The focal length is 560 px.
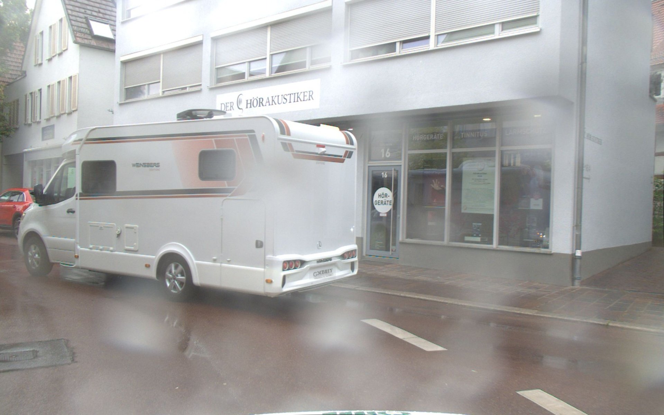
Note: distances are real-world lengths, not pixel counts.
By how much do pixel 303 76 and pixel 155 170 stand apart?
6381 mm

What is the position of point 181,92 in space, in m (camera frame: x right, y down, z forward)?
(-4.97, -3.37, 17.74)

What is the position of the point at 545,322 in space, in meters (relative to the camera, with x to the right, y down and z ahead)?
(2.87, 1.55, 7.70)

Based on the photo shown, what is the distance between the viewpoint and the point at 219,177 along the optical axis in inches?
314

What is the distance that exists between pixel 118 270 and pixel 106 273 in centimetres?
44

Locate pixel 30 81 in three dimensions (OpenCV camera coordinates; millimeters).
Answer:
(-15302, -5799, 27805)

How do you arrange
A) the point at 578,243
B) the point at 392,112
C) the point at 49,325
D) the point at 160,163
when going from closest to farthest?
the point at 160,163 → the point at 49,325 → the point at 578,243 → the point at 392,112

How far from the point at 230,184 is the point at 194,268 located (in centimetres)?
136

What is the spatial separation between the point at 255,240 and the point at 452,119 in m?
6.42

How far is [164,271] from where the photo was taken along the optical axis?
28.1 ft

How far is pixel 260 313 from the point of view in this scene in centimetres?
719

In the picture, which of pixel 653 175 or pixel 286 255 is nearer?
pixel 286 255

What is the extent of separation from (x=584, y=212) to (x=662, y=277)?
228 cm

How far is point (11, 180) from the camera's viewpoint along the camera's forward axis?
31256 millimetres

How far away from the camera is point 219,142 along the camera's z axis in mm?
7927

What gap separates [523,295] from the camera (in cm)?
970

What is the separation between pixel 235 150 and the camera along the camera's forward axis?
783 centimetres

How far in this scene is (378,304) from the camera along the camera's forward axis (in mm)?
8763

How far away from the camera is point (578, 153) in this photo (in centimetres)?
1097

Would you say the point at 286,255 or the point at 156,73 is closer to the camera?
the point at 286,255

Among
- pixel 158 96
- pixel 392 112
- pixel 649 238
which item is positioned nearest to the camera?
pixel 392 112

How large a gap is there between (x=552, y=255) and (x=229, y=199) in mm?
6690

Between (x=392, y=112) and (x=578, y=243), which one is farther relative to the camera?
(x=392, y=112)
